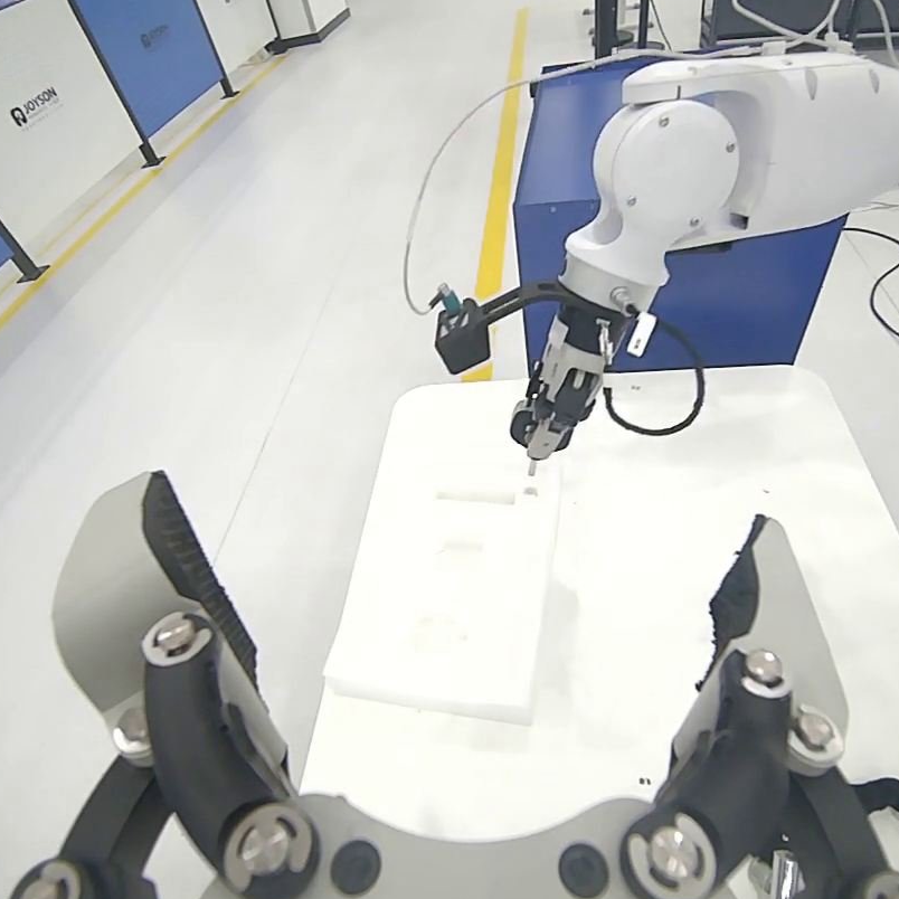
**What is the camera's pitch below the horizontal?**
46°

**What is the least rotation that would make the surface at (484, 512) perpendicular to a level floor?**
82°

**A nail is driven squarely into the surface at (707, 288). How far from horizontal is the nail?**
0°

